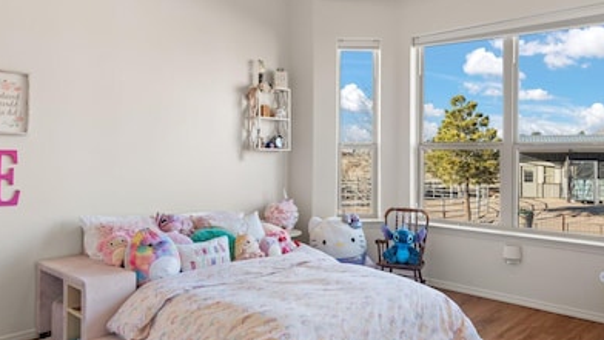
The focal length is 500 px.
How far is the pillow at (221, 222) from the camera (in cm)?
376.6
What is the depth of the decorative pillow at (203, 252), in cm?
328.1
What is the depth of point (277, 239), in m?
3.83
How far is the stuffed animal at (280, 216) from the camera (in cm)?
451.6
